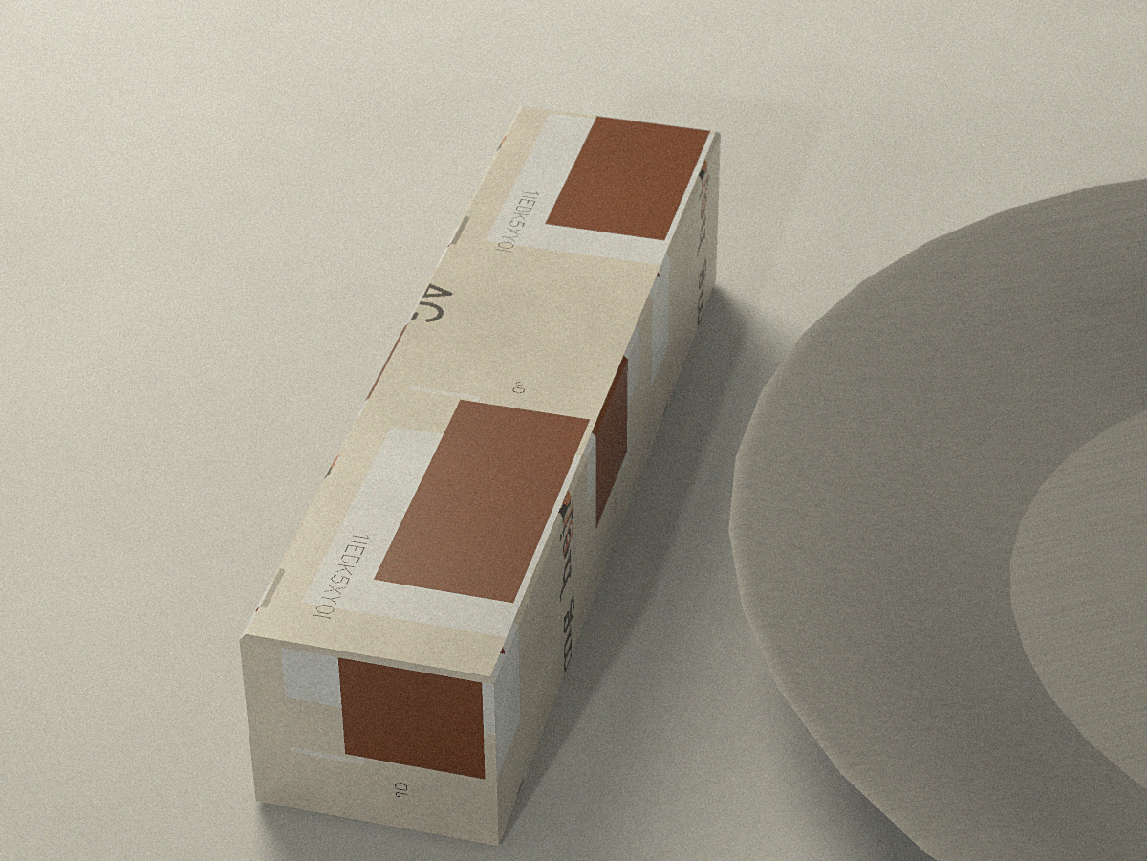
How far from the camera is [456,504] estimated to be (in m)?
0.469

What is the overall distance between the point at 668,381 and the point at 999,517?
0.072 metres

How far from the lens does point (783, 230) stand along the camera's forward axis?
60.1cm

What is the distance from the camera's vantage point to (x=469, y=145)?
0.628m

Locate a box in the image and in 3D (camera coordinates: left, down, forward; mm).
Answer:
(485, 483), at (15, 9, 473)

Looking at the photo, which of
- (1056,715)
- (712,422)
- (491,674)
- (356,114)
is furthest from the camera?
(356,114)

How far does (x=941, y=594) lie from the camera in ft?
1.621

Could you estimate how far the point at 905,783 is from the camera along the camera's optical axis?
442mm

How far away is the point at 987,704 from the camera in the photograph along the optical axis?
1.547 ft

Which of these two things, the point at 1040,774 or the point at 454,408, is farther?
the point at 454,408

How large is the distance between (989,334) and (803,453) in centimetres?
5.8

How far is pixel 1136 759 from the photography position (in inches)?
18.41

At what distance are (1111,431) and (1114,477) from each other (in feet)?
0.046

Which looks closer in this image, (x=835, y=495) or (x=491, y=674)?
(x=491, y=674)

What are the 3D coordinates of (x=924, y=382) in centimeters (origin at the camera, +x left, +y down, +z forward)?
(-6.7, -0.9, 53.5)

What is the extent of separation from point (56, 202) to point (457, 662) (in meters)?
0.215

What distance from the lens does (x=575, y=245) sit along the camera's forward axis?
530 mm

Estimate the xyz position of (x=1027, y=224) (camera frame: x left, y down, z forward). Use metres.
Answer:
(-0.091, -0.041, 0.566)
